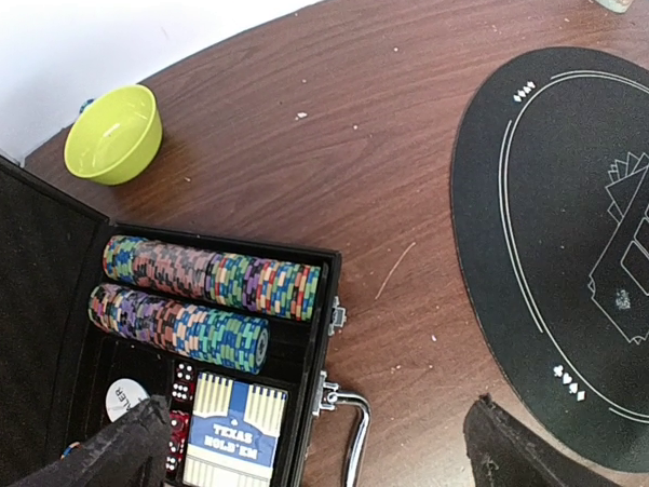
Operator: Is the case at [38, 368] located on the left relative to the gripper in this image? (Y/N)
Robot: Y
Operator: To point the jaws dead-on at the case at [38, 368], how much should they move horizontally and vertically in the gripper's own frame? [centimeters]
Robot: left by 23.1, down by 10.8
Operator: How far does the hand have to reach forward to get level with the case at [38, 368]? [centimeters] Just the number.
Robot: 9.5
